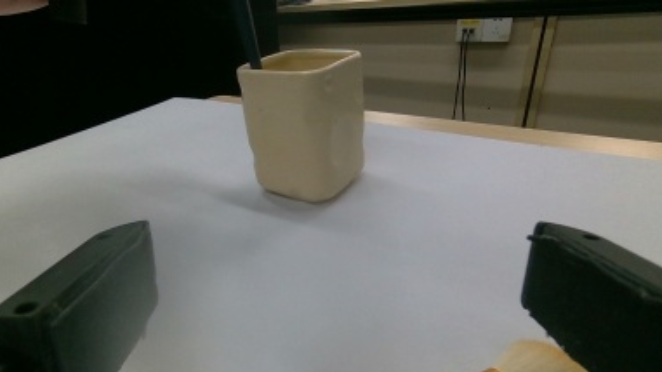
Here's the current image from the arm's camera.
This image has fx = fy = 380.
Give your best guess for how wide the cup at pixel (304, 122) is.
9 centimetres
